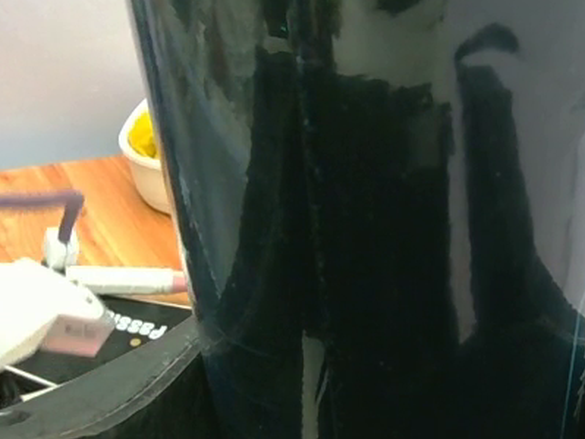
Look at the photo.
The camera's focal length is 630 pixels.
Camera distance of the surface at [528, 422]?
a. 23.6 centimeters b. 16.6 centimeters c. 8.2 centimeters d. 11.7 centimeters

c. 8.2 centimeters

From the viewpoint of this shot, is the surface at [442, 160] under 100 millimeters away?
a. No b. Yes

b. Yes

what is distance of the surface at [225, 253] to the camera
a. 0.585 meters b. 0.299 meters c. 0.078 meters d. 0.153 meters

c. 0.078 meters

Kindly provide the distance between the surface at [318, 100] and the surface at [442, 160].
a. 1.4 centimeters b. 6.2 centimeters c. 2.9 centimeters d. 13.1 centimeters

a. 1.4 centimeters

